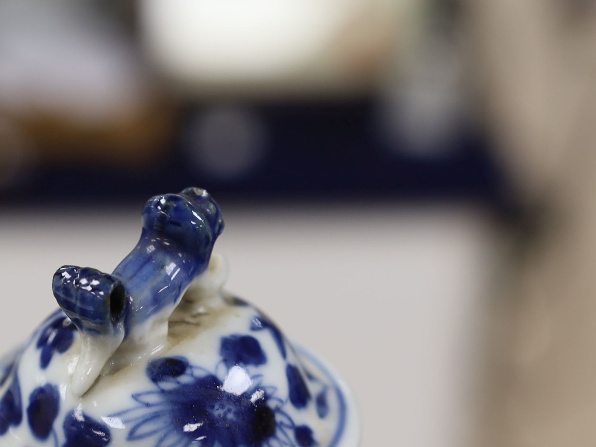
How big is the lid finial along its longest side in cm? Number only. 4.7
How far is the domed lid located at [157, 401] from where the picture was taken in cm? Number only. 36.0
